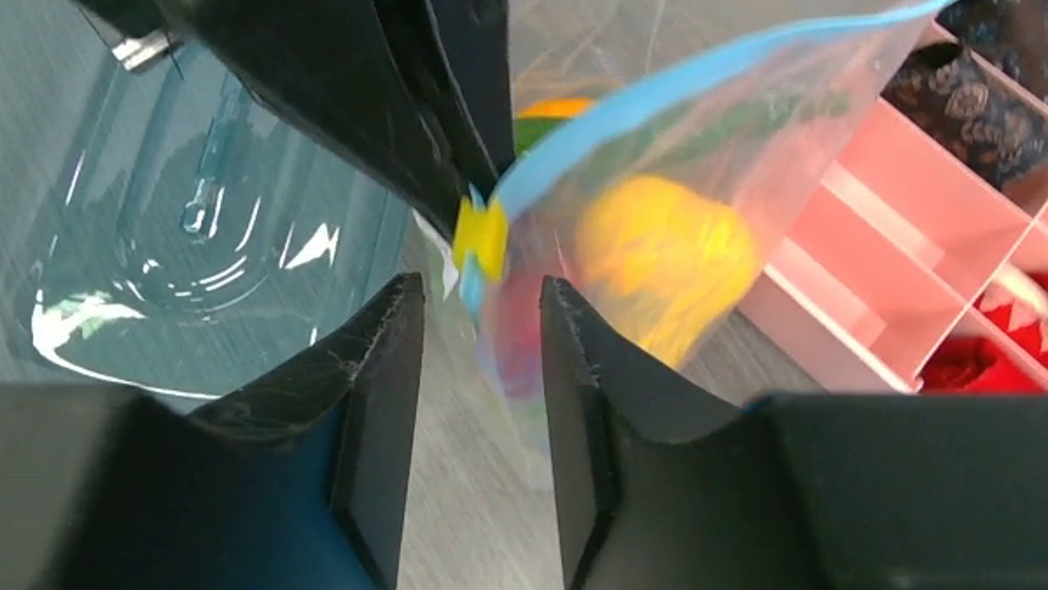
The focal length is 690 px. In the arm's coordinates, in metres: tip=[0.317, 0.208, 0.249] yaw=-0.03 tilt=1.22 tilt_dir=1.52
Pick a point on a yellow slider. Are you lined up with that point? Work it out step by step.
Yellow slider: pixel (482, 240)
Spot straight below the gripper: (477, 295)
Error right in the picture ≈ 0.000 m
Error up in the picture ≈ 0.007 m
Picture right, in the arm's axes = (cos(yaw), sin(yaw)) = (cos(-0.03), sin(-0.03)) = (1.000, -0.030)
Picture up, in the arm's axes = (-sin(yaw), cos(yaw)) = (0.030, 1.000)
Move = error right · picture right + error up · picture up = 0.000 · (1.000, -0.030) + 0.007 · (0.030, 1.000) = (0.000, 0.007) m
Goal = tip + move = (0.317, 0.208) + (0.000, 0.007) = (0.317, 0.215) m
Distance to move = √(0.000² + 0.007²) = 0.007 m
Lined up (within 0.02 m)? 0.007 < 0.02, so yes
